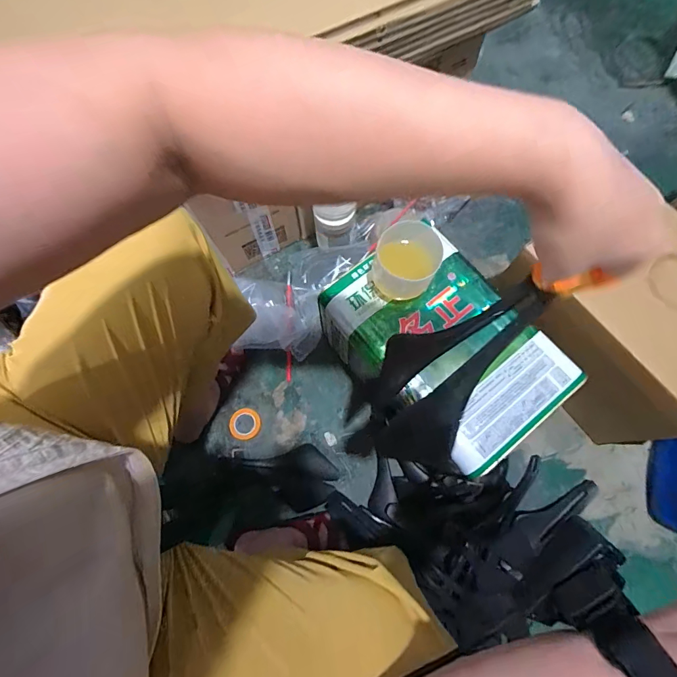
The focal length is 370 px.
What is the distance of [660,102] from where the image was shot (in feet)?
3.190

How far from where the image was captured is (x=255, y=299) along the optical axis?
0.750m

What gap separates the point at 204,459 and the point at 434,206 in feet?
2.322

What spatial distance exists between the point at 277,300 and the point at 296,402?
21.4 cm

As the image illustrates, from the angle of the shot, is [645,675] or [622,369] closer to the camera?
[645,675]

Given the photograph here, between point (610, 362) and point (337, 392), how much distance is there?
18.39 inches

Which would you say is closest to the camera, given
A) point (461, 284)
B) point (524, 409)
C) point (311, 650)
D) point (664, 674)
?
point (664, 674)

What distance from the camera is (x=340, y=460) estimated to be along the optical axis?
0.728 m

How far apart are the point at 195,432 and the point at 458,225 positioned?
733mm

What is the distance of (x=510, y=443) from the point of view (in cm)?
50.2

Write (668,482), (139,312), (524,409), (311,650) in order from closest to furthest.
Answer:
(311,650) < (139,312) < (524,409) < (668,482)

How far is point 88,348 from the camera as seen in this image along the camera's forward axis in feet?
1.261

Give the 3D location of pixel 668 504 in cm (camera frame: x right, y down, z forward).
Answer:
(59.7, 30.0, 67.1)

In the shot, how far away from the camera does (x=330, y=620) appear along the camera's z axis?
31.8 cm

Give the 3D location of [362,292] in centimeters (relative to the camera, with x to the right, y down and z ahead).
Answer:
(3.7, -7.1, 57.7)

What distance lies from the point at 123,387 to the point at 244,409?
350mm

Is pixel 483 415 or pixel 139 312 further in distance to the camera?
pixel 483 415

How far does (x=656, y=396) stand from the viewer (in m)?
0.528

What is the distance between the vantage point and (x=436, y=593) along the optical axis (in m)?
0.600

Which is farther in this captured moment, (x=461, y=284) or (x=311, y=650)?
(x=461, y=284)

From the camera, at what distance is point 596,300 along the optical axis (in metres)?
0.569

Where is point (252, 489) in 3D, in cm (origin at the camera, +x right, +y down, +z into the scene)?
(-16.7, 29.2, 71.8)

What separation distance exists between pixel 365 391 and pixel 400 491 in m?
0.197
